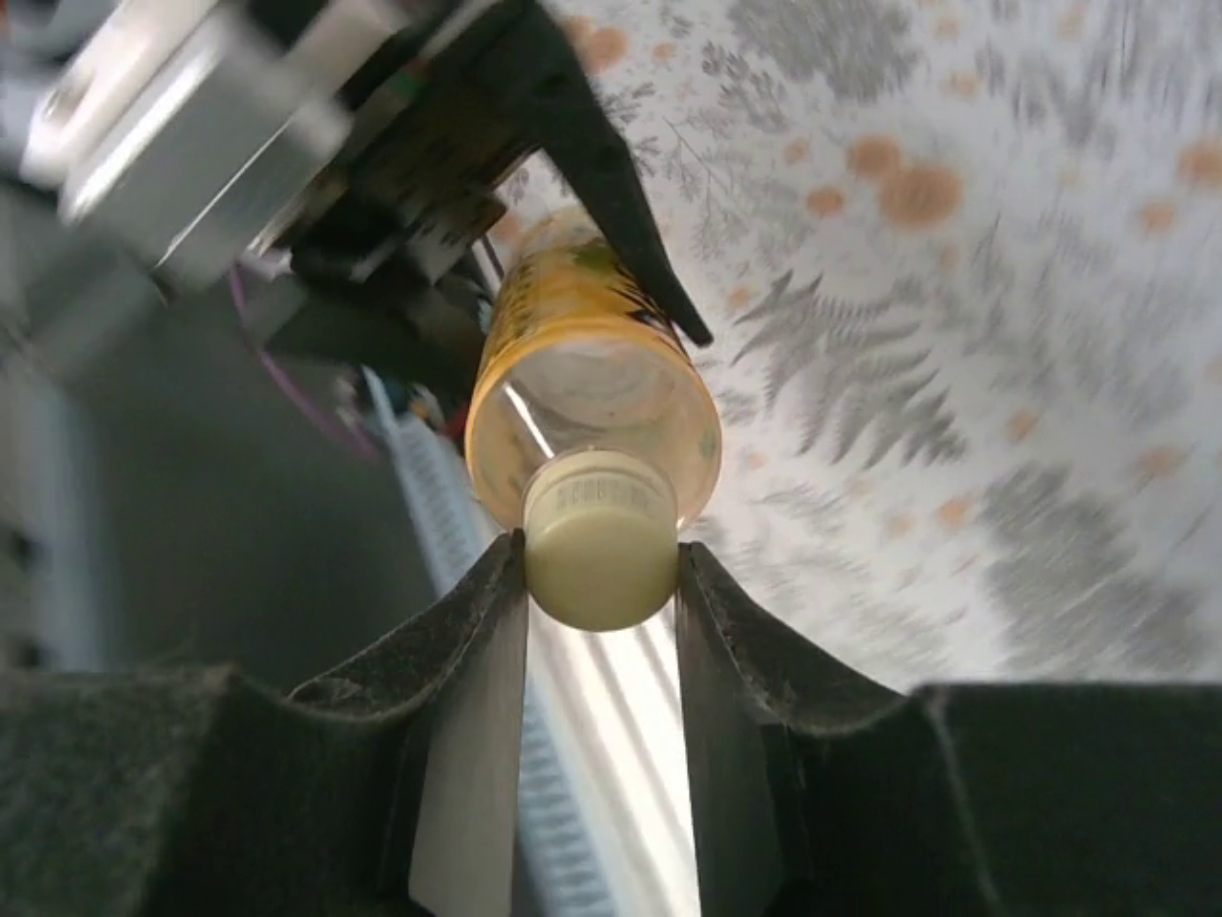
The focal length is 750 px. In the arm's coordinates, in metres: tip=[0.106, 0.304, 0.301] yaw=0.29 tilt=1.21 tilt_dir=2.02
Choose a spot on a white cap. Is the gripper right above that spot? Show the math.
White cap: pixel (600, 514)
Going straight down, the gripper lands at: (605, 552)
Error right in the image ≈ 0.006 m
Error up in the image ≈ 0.005 m
Image right, in the arm's axes = (cos(yaw), sin(yaw)) = (cos(0.29), sin(0.29)) = (0.958, 0.286)
Image up, in the arm's axes = (-sin(yaw), cos(yaw)) = (-0.286, 0.958)
Move = error right * image right + error up * image up = 0.006 * (0.958, 0.286) + 0.005 * (-0.286, 0.958) = (0.004, 0.007) m
New position = tip + move = (0.106, 0.304) + (0.004, 0.007) = (0.110, 0.311) m
Length of the move = sqrt(0.004^2 + 0.007^2) = 0.008 m
Lined up (within 0.02 m)? 0.008 < 0.02, so yes
